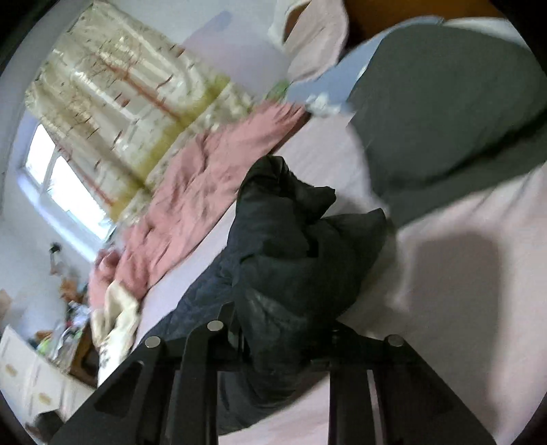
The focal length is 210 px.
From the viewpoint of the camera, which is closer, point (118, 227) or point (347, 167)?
point (347, 167)

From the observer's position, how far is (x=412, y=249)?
0.132 meters

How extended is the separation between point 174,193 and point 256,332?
0.765m

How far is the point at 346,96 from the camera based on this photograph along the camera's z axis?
37.4 centimetres

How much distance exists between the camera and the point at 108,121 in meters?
0.853

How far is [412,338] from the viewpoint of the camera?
0.324 feet

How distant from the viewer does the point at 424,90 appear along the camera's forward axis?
11.6 centimetres

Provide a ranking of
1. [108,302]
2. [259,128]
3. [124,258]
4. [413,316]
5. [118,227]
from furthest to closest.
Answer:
[118,227]
[124,258]
[108,302]
[259,128]
[413,316]

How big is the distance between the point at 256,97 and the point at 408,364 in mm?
1392

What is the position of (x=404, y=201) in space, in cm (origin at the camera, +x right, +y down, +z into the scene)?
(11.3, -2.5, 15.3)

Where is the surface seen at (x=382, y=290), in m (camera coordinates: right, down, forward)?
(0.083, 0.045, 0.138)

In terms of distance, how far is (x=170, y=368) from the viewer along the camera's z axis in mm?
59

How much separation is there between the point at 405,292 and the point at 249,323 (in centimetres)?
11.2

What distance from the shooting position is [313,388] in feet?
0.404

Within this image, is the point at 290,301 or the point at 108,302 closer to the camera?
the point at 290,301

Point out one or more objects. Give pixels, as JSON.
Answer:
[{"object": "jacket", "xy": [294, 246]}, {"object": "folded dark grey garment", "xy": [444, 113]}]

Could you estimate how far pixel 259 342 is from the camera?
0.072 meters

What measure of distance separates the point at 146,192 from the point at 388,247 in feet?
4.426
